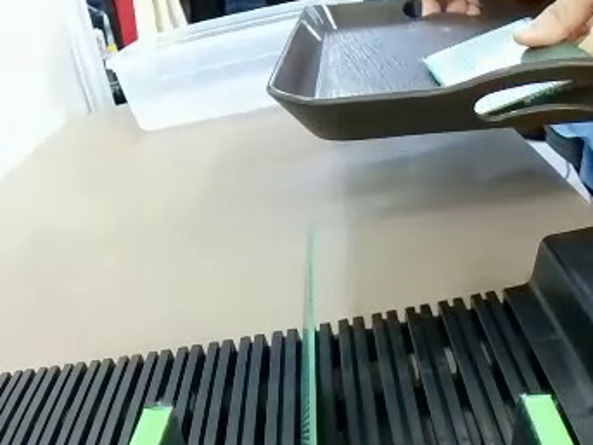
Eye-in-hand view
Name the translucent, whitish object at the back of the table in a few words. A clear plastic bin
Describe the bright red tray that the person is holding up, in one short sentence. The tray the person is holding up is black, not red.
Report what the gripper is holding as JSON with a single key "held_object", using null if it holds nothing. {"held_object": null}
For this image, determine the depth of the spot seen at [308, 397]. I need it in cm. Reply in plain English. Approximately 24.6 centimeters.
